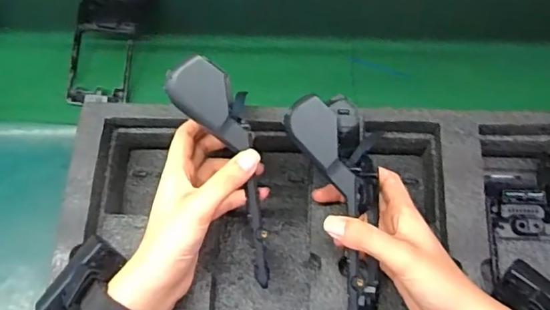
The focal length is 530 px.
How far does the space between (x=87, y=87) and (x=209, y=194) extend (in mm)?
327

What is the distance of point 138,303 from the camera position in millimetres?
388

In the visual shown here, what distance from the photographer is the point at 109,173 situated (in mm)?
511

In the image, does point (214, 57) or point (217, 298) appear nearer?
point (217, 298)

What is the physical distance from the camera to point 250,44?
67.6 cm

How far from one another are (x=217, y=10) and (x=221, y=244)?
0.619 meters

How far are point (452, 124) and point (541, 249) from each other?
132 millimetres

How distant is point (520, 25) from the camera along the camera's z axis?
92.3 centimetres

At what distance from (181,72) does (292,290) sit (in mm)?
211

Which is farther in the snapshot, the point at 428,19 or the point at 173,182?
the point at 428,19

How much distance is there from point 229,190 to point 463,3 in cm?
73.4

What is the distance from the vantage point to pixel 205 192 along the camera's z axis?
14.92 inches

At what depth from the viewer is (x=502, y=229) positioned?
0.467 m

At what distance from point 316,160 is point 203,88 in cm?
9.7

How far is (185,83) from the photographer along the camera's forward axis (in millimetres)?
376

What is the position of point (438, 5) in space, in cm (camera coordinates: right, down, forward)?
(29.5, -27.1, 96.6)

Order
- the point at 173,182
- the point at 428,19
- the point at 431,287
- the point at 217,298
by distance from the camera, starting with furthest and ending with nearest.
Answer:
the point at 428,19
the point at 217,298
the point at 173,182
the point at 431,287

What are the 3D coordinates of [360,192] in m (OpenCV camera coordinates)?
(0.065, 0.028, 0.403)

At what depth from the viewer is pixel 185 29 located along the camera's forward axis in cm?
97.8

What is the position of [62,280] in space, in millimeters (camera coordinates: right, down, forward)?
(-163, 97, 410)

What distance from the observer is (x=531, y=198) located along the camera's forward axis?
488mm

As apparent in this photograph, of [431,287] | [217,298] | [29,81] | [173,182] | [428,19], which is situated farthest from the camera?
[428,19]

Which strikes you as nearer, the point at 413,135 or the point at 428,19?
the point at 413,135
